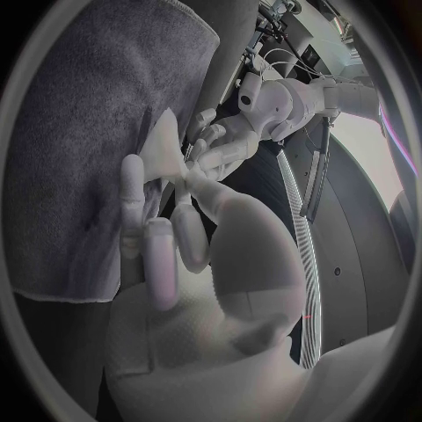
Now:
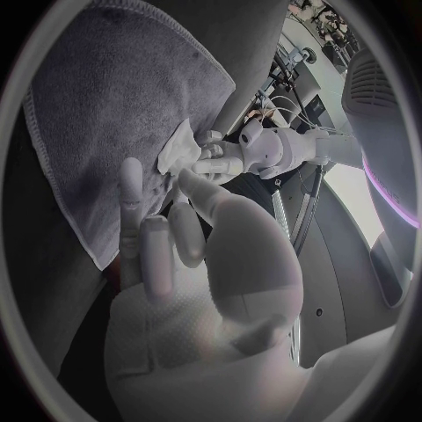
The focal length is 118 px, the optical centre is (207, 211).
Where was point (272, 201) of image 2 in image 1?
[278, 163]
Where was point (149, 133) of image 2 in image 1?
[100, 143]
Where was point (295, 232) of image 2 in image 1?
[308, 195]
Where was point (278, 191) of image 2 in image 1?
[282, 151]
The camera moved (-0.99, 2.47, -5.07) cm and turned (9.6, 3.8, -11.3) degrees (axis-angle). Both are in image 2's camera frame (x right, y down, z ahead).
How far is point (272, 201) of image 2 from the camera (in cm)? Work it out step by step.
In image 1: (278, 163)
Lens distortion: too large to triangulate
Depth ~ 213.2 cm
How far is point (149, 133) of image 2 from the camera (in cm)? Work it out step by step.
In image 1: (100, 143)
Lens distortion: too large to triangulate
Depth ~ 11.2 cm
